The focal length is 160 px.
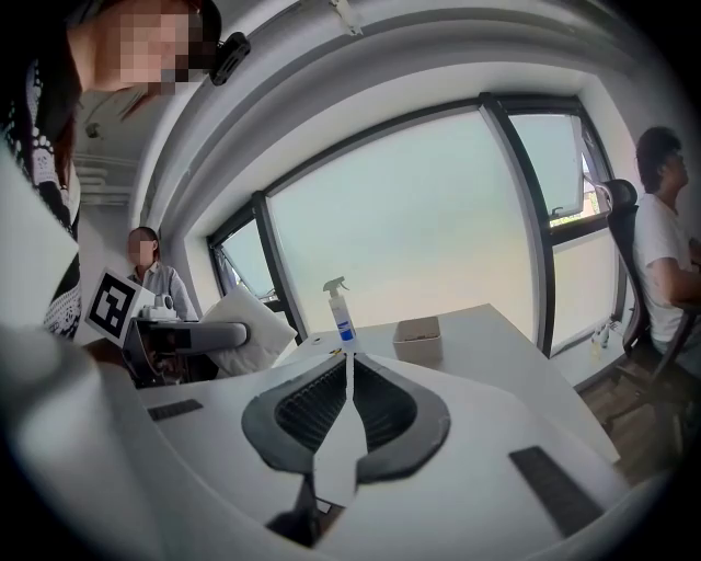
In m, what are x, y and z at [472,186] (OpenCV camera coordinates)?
(0.661, -0.501, 0.727)

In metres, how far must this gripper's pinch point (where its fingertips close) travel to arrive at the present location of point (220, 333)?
0.128

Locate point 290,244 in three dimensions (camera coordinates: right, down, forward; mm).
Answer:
(-454, -243, 1168)

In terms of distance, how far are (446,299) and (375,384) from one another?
96.5cm

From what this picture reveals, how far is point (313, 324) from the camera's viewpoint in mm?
1222

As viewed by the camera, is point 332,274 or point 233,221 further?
point 233,221

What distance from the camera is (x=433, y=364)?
1.165 feet

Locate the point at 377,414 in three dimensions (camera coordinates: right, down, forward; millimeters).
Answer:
(14, 79, 79)

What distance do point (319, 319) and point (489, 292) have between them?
112.8 centimetres

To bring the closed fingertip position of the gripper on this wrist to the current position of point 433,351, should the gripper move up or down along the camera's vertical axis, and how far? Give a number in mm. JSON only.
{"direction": "down", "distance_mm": 126}

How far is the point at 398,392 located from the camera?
68 mm

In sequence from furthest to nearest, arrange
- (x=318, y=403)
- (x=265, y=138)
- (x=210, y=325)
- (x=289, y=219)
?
(x=289, y=219) > (x=265, y=138) > (x=210, y=325) > (x=318, y=403)

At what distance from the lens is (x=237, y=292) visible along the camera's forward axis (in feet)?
0.560

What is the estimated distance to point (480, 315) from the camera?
0.474 metres

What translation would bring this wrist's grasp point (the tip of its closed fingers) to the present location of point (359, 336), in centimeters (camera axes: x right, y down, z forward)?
(3.6, 17.6, 51.4)

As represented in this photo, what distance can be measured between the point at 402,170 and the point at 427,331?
86.8cm

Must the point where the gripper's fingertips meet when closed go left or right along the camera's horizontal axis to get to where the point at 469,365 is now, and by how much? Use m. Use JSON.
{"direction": "right", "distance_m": 0.270}

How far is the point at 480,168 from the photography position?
0.688 m

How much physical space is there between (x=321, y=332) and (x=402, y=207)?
80.1 cm

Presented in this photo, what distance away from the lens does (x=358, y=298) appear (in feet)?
3.479

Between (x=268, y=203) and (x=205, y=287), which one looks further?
(x=205, y=287)

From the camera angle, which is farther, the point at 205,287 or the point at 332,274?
the point at 205,287

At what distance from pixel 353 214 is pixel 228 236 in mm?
1239

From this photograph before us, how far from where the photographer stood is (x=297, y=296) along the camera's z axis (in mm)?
1209

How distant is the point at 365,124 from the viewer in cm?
74.7

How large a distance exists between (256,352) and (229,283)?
72.76 inches

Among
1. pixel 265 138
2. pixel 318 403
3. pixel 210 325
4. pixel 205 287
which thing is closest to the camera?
pixel 318 403
